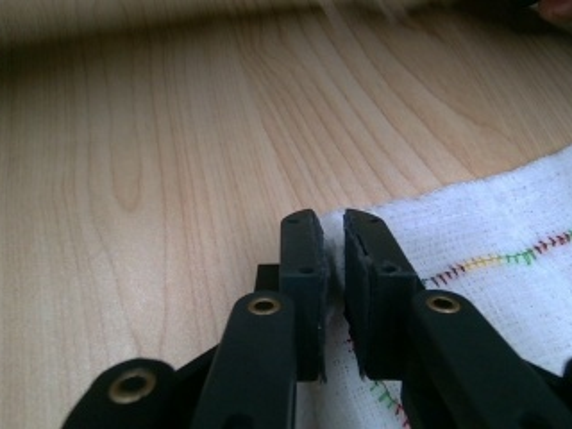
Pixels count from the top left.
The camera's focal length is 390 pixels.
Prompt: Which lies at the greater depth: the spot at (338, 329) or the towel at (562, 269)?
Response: The towel at (562, 269) sits farther back.

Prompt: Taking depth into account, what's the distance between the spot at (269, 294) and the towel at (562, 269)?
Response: roughly 0.100 meters

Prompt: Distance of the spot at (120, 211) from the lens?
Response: The camera is 0.119 meters from the spot at (120, 211).

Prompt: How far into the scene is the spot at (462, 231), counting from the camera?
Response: Roughly 0.121 meters.

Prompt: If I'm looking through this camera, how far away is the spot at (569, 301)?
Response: I'd say 0.112 meters.

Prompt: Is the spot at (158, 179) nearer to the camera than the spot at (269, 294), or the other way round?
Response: The spot at (269, 294).

